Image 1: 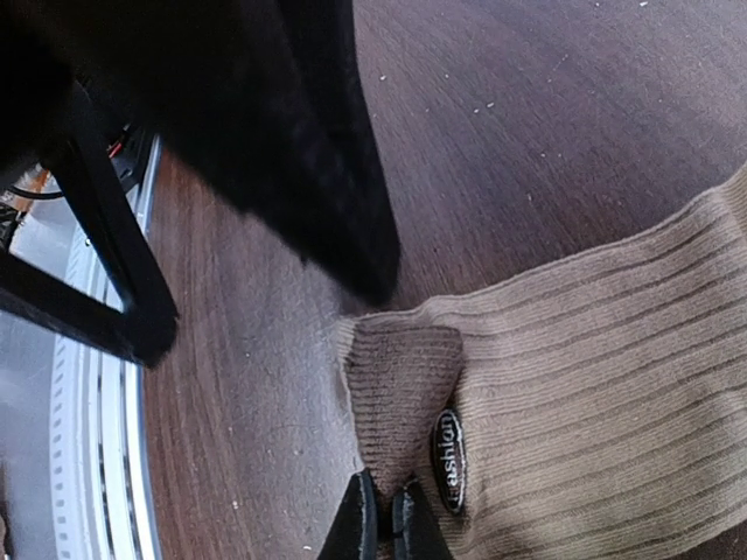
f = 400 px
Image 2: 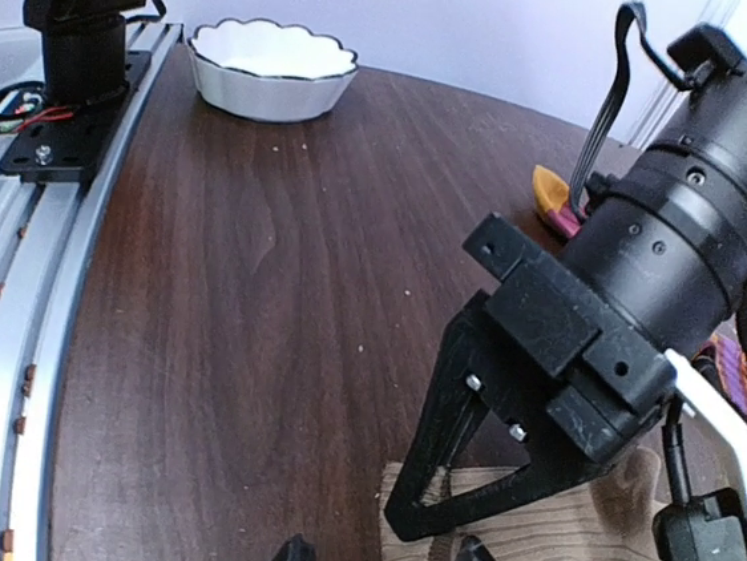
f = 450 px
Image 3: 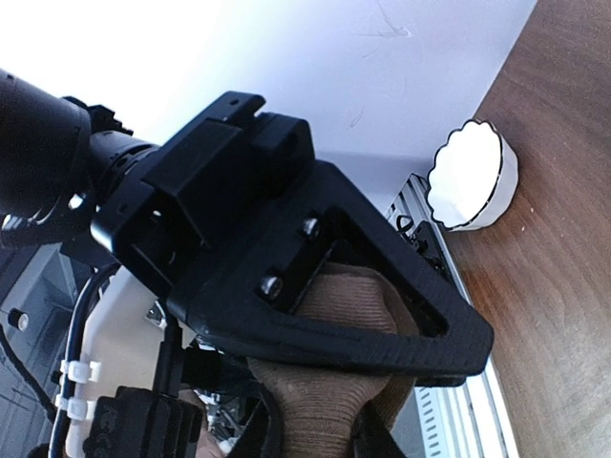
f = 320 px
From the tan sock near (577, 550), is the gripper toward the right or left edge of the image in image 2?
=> Left.
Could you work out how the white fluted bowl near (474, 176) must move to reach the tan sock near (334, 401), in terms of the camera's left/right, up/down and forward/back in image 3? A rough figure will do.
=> 194 millimetres left, 104 millimetres down, 284 millimetres back.
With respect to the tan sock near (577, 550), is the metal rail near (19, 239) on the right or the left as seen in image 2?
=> Left.
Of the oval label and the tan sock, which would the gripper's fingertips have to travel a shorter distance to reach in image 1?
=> The oval label.
